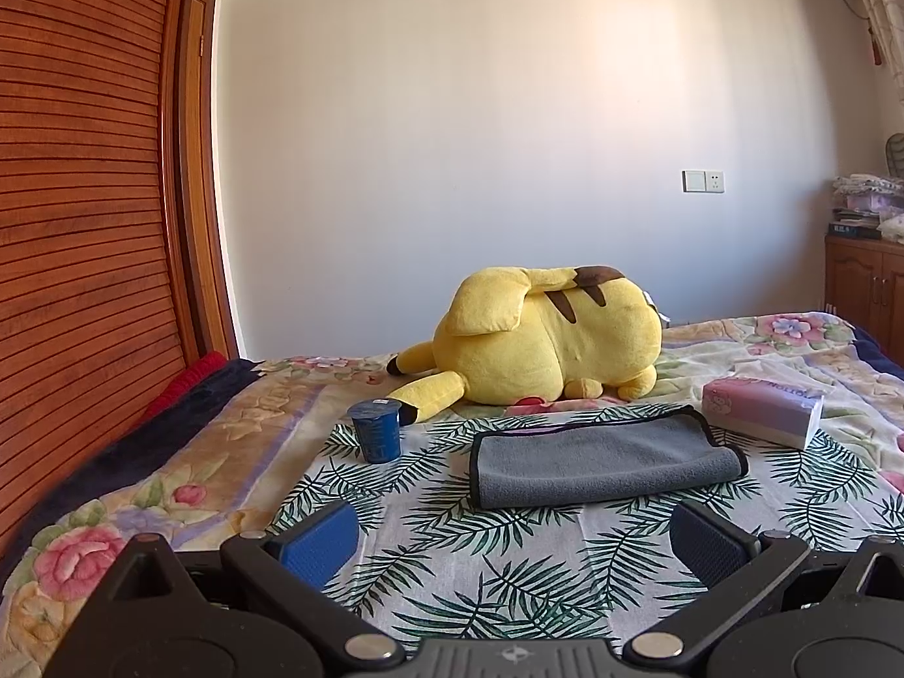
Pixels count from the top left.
Where would you grab the grey towel near (590,462), its left or right side, to pull it out toward the nearest side edge of the image? right
To swap the places of the blue cup and the yellow plush toy, which way in the image must the yellow plush toy move, left or right? left
To centre the grey towel near (590,462) in a zoomed-in view, which direction should the view window pan, left or right? right
Turn this picture upside down. Is the yellow plush toy then on the right or left of the blue cup? left
